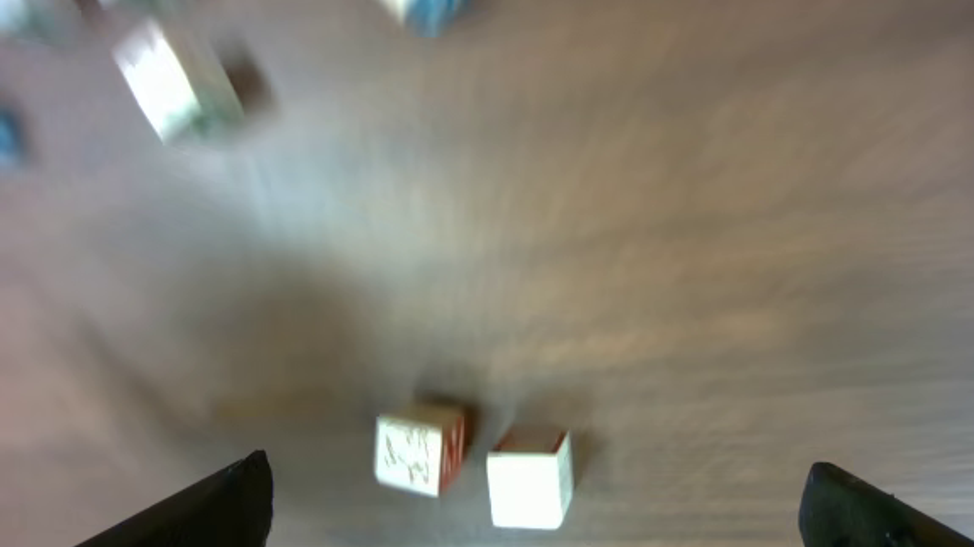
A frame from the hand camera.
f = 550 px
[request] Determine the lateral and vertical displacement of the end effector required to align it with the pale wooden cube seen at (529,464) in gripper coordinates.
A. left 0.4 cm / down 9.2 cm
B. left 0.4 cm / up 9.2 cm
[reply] A
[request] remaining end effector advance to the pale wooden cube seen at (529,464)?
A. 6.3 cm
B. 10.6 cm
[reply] B
